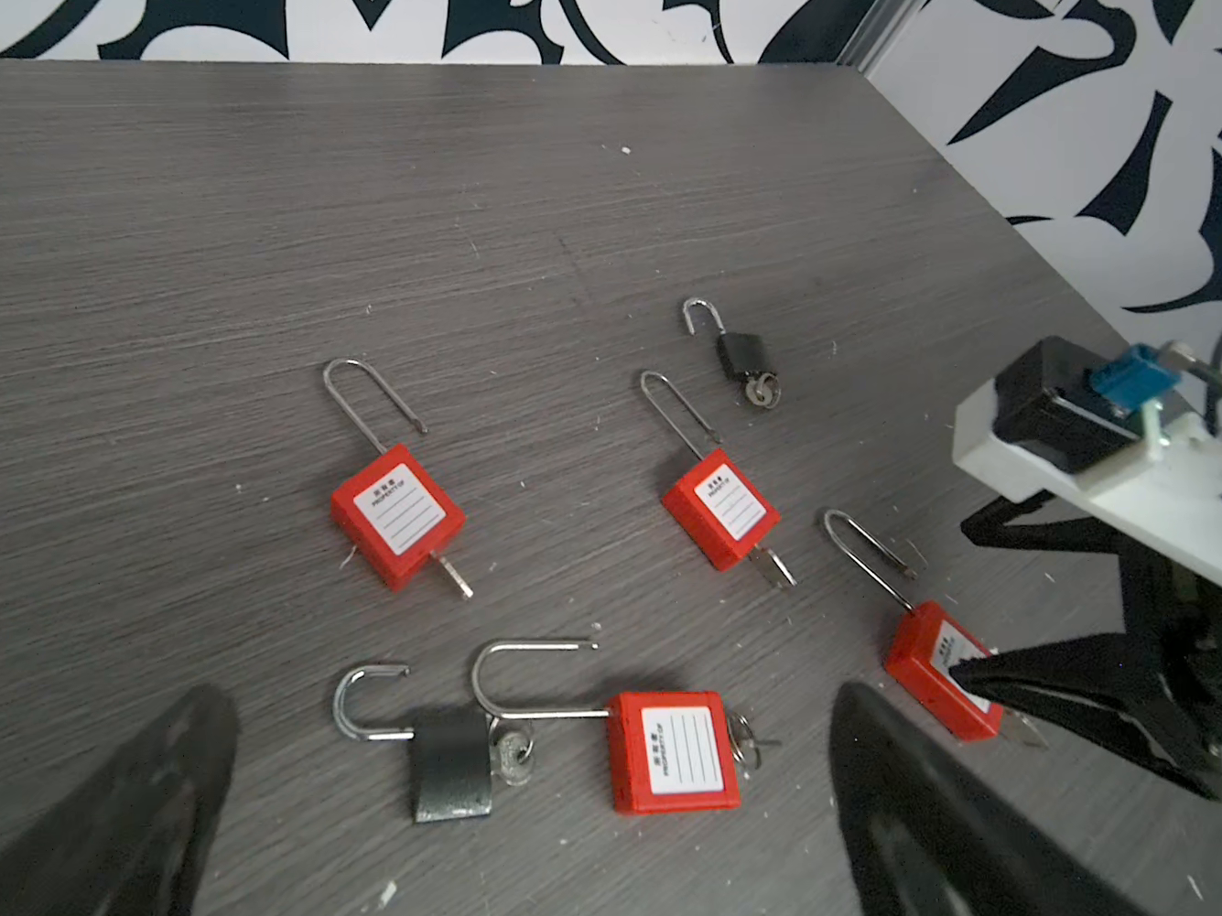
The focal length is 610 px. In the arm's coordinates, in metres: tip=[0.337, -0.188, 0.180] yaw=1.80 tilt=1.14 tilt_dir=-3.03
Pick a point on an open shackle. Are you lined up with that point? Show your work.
Open shackle: at (349, 713)
Spot straight below the gripper: (398, 819)
Error right in the picture ≈ -0.022 m
Error up in the picture ≈ 0.032 m
Picture right, in the arm's axes = (cos(yaw), sin(yaw)) = (cos(1.80), sin(1.80)) = (-0.227, 0.974)
Picture up, in the arm's axes = (-sin(yaw), cos(yaw)) = (-0.974, -0.227)
Move = error right × picture right + error up × picture up = -0.022 × (-0.227, 0.974) + 0.032 × (-0.974, -0.227) = (-0.026, -0.029) m
Target = tip + move = (0.337, -0.188) + (-0.026, -0.029) = (0.311, -0.217) m
Distance to move = √((-0.026)² + (-0.029)²) = 0.039 m
Lined up (within 0.02 m)? 0.039 ≥ 0.02, so no
